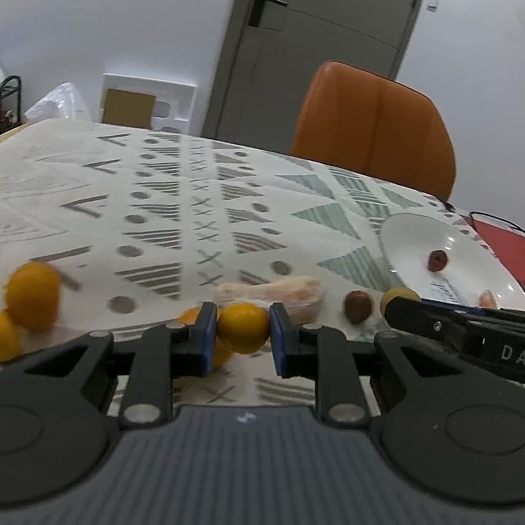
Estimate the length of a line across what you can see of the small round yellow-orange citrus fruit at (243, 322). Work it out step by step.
Real size: about 2.0 cm
Opposite edges: (243, 303), (243, 354)
Size in the image = 354 - 303 = 51 px
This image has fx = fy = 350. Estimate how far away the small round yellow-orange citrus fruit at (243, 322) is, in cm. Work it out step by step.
Depth = focal length * real size / size in the image = 350 * 2.0 / 51 = 13.7 cm
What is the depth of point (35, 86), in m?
1.45
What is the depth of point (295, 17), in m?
1.41
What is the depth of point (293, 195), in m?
0.41
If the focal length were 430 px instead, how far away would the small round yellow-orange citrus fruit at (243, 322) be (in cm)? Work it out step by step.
Depth = focal length * real size / size in the image = 430 * 2.0 / 51 = 16.9 cm
